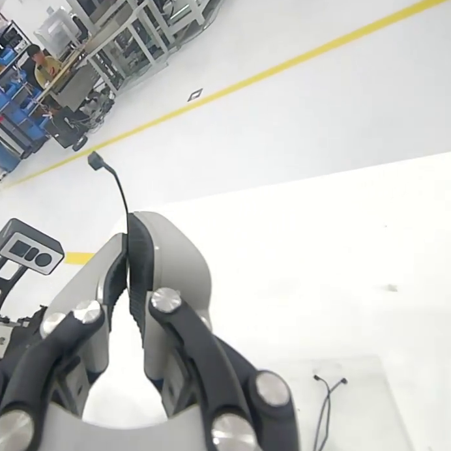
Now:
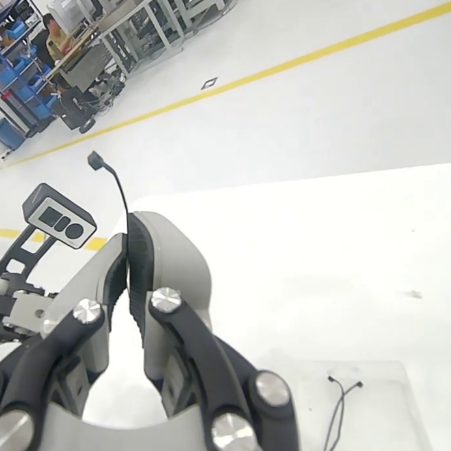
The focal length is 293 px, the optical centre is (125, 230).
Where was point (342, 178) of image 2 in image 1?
[316, 180]
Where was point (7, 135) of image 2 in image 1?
[2, 158]
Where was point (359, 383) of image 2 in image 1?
[343, 380]
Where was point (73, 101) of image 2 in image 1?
[64, 120]
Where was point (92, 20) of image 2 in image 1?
[79, 43]
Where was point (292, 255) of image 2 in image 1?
[274, 258]
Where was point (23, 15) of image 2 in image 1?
[12, 43]
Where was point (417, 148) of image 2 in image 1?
[400, 144]
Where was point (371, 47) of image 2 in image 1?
[347, 51]
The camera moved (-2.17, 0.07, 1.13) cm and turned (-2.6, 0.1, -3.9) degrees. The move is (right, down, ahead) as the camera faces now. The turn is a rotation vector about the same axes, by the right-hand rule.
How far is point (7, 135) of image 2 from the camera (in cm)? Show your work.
In image 1: (2, 158)
Lens distortion: small
Corrected for the turn = (2, 158) rotated by (2.6, -0.1, 3.9) degrees = (6, 135)
Shift in x = 6 − 7 = -1 px, too small to triangulate
Depth by eye ≈ 517.5 cm
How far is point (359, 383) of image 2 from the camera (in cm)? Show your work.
In image 1: (343, 380)
Lens distortion: small
Corrected for the turn = (343, 380) rotated by (2.6, -0.1, 3.9) degrees = (327, 377)
Shift in x = 327 − 359 = -32 px
Pixels from centre = 327 − 125 = 202 px
Depth = (focal length × move right − pixels from centre × move ahead) / shift = (293 × (-2.17) − 202 × 1.13) / (-32) = (-635.81 − 228.26) / (-32) = -864.07 / (-32) = 27.0 cm
